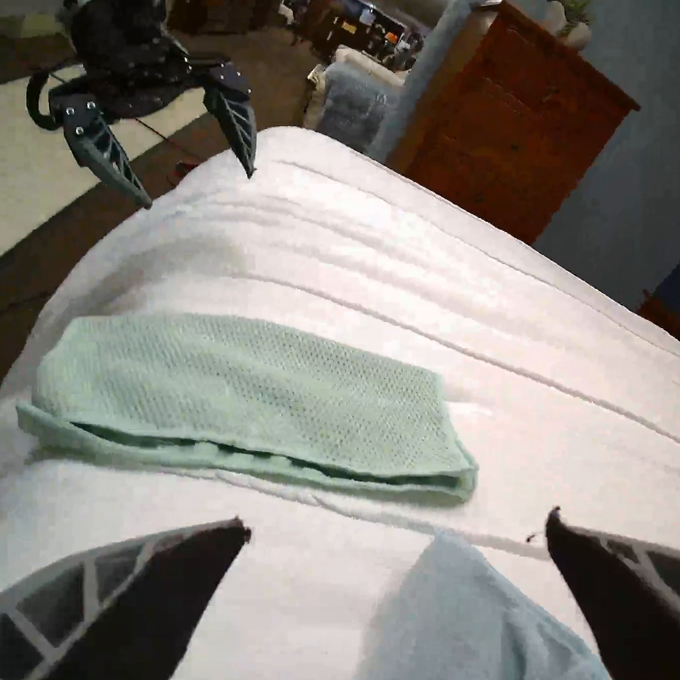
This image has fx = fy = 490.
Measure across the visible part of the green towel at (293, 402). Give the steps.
Physical span ≈ 27.1 cm
Edge pixels: (36, 375), (450, 420)
Span in pixels = √((450 − 36)² + (420 − 375)²) = 416 px
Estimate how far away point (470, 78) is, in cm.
154.3
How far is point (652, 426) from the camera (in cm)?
61.2
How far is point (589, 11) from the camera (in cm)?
177.9
